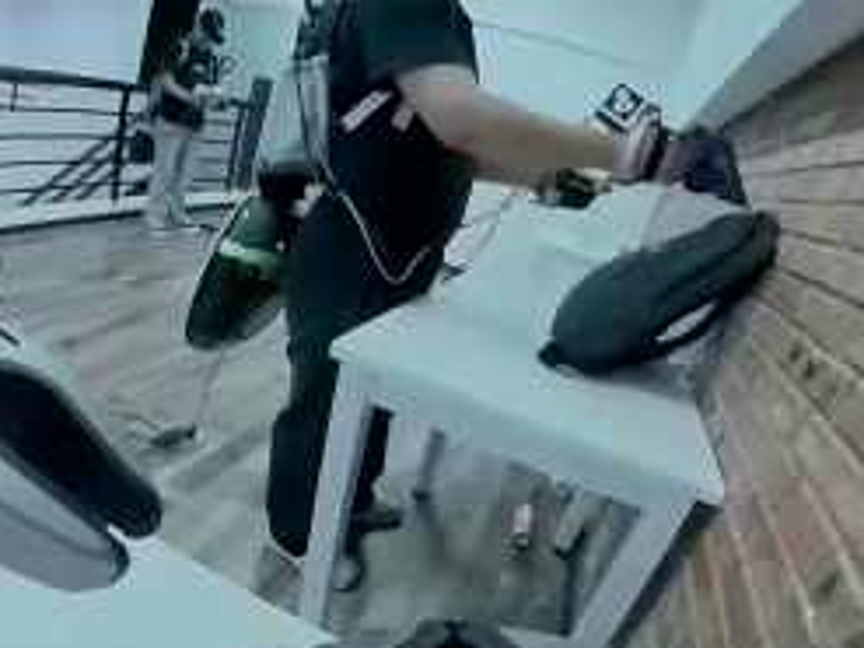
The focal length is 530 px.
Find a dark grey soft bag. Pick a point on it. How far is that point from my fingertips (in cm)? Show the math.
Where the fingertips would meet: pixel (420, 619), depth ≈ 10.7 cm
Dark grey soft bag: pixel (659, 292), depth ≈ 83.2 cm
Forward = object depth − fingertip depth = 83.2 − 10.7 = 72.5 cm
Right of the fingertips ≈ 34.7 cm
Down from the fingertips ≈ -18.3 cm
Straight-line distance = √(forward² + right² + down²) = √(72.5² + 34.7² + (-18.3)²) = 82.4 cm
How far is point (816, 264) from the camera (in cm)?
61.9
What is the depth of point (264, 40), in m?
3.92
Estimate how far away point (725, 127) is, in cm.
159.9
